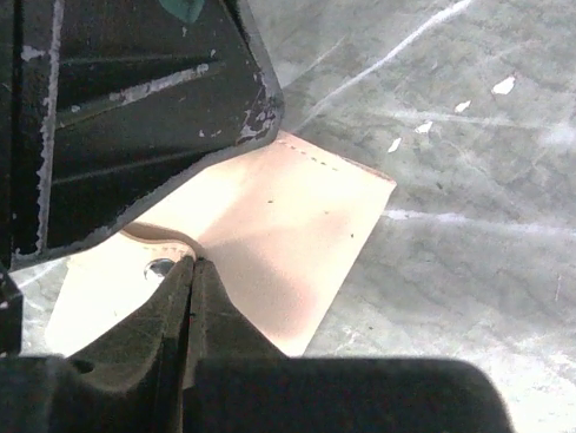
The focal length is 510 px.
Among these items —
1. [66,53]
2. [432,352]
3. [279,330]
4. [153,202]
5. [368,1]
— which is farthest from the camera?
[432,352]

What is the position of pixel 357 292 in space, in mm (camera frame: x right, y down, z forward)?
(21, 24, 167)

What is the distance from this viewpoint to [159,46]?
8.5 cm

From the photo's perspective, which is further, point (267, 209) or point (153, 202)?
point (267, 209)

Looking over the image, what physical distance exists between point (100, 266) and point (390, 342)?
0.097m

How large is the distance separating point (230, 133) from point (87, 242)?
0.045 m

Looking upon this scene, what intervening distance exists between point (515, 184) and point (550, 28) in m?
0.040

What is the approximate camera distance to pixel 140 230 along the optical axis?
0.484 ft

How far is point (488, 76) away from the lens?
0.134 meters

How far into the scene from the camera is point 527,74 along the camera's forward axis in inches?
5.21

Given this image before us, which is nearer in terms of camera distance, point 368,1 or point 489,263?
point 368,1

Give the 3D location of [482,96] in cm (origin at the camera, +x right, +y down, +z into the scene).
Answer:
(4.8, -3.0, 13.6)

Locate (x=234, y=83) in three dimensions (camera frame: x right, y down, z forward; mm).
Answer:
(-11, -28, 108)

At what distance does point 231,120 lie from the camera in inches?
4.47

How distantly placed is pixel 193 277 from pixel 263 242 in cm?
2.5

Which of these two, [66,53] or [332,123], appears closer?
[66,53]

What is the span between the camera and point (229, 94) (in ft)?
0.355

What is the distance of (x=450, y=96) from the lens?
0.449 feet

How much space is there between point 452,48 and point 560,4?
0.024 m

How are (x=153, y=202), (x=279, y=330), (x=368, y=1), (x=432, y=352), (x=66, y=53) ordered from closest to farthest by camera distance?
1. (x=66, y=53)
2. (x=153, y=202)
3. (x=368, y=1)
4. (x=279, y=330)
5. (x=432, y=352)

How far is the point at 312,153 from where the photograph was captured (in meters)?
0.141

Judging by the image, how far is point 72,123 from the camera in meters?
0.077

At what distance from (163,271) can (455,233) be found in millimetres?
85
